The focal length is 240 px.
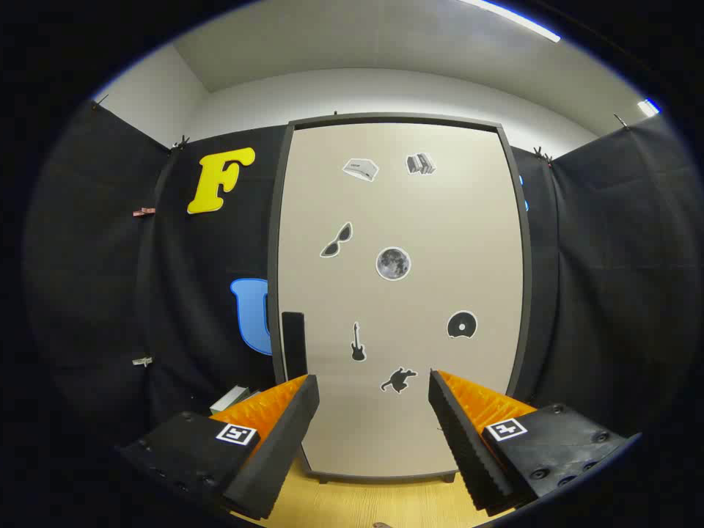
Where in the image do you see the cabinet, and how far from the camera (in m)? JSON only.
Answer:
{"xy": [400, 293], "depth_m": 0.304}

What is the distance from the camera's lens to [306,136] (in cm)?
34.7

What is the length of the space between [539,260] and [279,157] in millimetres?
1010

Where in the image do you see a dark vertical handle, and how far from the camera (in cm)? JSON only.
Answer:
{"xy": [294, 345], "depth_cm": 31.9}

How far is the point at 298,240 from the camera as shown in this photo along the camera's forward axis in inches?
12.97

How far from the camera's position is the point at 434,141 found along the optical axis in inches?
12.29

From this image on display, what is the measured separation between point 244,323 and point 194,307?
22.8 centimetres

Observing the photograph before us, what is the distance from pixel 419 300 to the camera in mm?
300

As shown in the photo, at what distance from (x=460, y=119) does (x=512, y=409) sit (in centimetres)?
44.2

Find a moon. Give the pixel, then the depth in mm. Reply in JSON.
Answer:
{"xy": [393, 264], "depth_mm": 308}

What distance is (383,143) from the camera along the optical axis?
32.5cm

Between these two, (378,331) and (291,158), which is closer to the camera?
(378,331)

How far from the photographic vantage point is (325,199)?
1.079 feet

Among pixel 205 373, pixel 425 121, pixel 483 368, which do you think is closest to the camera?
pixel 483 368

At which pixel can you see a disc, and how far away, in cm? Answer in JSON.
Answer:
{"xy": [461, 325], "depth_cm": 28.8}

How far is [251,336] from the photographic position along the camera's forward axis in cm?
75.6

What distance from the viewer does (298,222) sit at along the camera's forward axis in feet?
1.089

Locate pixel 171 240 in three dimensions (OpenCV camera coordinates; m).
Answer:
(-0.733, -0.115, 0.765)

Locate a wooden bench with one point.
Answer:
[367,505]

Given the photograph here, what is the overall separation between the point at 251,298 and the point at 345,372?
0.566 metres

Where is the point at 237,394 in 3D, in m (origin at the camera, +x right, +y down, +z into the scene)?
(-0.325, 0.399, 0.510)

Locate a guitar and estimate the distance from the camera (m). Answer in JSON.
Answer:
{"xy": [356, 345], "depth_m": 0.308}
